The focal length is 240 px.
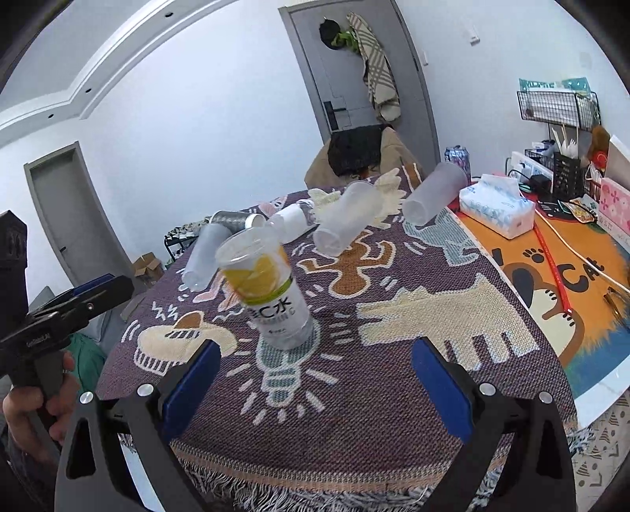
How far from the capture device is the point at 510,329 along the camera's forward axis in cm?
18.4

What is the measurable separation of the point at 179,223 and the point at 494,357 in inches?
99.69

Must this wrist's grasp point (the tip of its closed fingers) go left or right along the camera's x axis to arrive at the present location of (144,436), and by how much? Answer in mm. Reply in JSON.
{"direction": "left", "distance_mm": 50}

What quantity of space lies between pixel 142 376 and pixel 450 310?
0.438 m

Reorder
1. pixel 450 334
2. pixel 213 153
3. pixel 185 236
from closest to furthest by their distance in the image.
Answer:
pixel 450 334 < pixel 213 153 < pixel 185 236

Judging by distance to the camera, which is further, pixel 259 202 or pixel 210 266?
pixel 259 202

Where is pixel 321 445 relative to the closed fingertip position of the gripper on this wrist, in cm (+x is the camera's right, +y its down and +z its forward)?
(0.4, 11.2, 3.7)

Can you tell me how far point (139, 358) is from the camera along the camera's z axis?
12.24 inches

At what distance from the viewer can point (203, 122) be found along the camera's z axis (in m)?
1.566

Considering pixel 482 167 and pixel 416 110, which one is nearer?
pixel 482 167

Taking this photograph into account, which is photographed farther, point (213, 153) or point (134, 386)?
point (213, 153)

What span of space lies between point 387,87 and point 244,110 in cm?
107.5

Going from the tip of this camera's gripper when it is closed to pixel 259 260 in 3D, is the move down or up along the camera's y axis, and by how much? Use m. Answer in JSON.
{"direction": "up", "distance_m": 0.044}

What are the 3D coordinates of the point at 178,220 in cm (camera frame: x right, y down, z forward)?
(-135.0, -49.3, 209.8)

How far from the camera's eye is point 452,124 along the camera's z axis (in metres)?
1.184

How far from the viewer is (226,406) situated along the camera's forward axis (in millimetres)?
219

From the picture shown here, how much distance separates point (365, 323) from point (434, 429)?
0.145 meters

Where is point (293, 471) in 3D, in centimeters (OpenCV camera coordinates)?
(-1.8, 16.8, 15.0)

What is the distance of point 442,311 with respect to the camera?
9.60 inches

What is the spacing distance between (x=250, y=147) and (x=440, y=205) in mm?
1729

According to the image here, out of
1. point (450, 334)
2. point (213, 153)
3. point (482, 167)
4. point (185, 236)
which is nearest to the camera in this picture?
point (450, 334)

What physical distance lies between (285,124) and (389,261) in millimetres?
1690

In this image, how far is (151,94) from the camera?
53.41 inches

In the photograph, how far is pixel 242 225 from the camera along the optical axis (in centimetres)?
54.2

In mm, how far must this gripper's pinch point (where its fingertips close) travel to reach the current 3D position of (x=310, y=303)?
198

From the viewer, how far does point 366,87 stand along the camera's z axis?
54.33 inches

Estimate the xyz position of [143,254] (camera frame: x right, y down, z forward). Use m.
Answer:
(-2.059, -0.190, 2.375)
